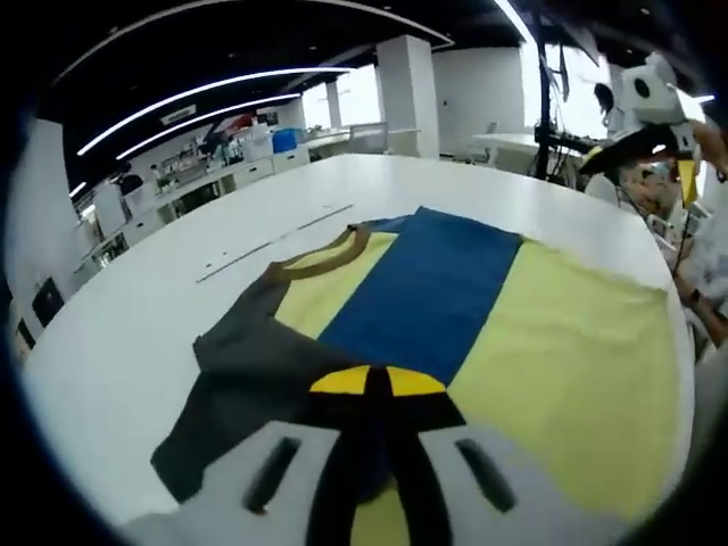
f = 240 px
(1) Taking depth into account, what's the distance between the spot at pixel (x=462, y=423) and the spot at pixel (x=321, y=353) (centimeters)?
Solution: Estimated: 11.5 cm.
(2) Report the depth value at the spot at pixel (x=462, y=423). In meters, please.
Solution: Looks like 0.063 m.
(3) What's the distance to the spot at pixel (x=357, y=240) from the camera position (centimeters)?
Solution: I'd estimate 29.4 cm.
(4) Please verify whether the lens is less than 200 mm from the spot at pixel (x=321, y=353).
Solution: Yes
